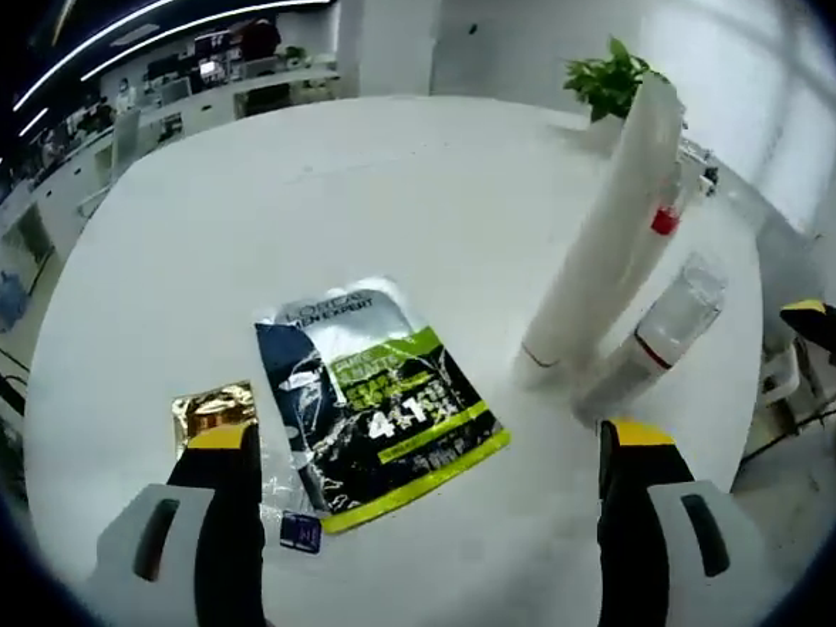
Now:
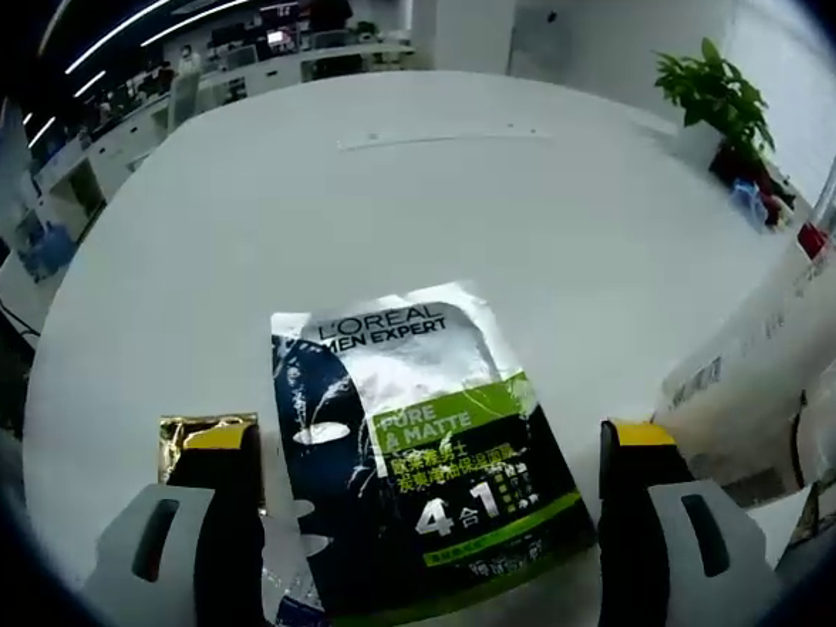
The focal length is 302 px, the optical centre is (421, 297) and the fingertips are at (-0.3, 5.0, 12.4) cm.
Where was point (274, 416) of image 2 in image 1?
[263, 375]
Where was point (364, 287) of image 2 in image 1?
[314, 285]
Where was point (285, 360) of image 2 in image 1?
[266, 338]
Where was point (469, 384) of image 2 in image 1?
[393, 337]
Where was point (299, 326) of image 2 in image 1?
[272, 315]
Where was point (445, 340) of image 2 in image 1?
[373, 312]
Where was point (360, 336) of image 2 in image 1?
[315, 316]
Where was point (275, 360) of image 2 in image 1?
[259, 339]
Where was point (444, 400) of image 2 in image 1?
[376, 348]
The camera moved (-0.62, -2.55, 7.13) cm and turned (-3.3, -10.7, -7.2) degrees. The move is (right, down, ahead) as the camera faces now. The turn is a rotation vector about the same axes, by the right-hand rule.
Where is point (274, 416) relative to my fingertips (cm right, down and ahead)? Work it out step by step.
Same point in image 1: (263, 375)
Lens distortion: too large to triangulate
Depth by eye ≈ 12.3 cm
Right of the camera ≈ -7.0 cm
Down from the camera ≈ 5.7 cm
From the fingertips = (right, down, depth) − fingertips = (-7.0, 5.7, 12.3) − (-0.3, 5.0, 12.4) = (-6.7, 0.7, -0.1) cm
Would the fingertips close on that exact spot? no
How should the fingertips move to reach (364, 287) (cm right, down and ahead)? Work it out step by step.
Same point in image 1: (314, 285)
Lens distortion: small
With the camera's turn undone = (314, 285) rotated by (3.3, 10.7, 7.2) degrees = (377, 259)
Shift in y = 259 − 287 = -28 px
Pixels from centre = 259 − 297 = -38 px
Depth = (focal length × move down − pixels from centre × move ahead) ÷ shift = (302 × (-2.55) − (-38) × 7.13) ÷ (-28) = (-770.1 − (-270.94)) ÷ (-28) = -499.16 ÷ (-28) = 17.8 cm
Right of the camera = (x − centre x) × depth ÷ focal length = (364 − 421) × 17.8 ÷ 302 = -3.4 cm
Down from the camera = (y − centre y) × depth ÷ focal length = (287 − 297) × 17.8 ÷ 302 = -0.6 cm
From the fingertips = (right, down, depth) − fingertips = (-3.4, -0.6, 17.8) − (-0.3, 5.0, 12.4) = (-3.1, -5.6, 5.4) cm
Would the fingertips close on that exact spot? no
